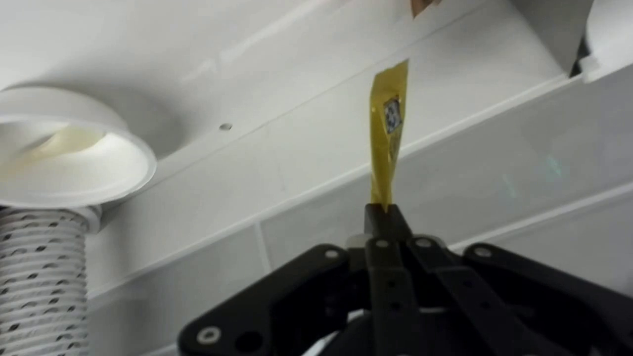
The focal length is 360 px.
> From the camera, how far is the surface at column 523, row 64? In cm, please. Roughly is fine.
Roughly 33cm from the viewpoint.
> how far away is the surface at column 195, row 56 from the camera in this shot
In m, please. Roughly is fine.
That's 0.31m.
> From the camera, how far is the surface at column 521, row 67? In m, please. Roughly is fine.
Approximately 0.33m.
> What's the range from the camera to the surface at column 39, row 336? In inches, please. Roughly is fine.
The camera is 13in from the surface at column 39, row 336.
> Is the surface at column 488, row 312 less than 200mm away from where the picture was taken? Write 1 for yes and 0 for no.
1
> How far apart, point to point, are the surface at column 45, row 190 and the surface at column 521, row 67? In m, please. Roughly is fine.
~0.46m
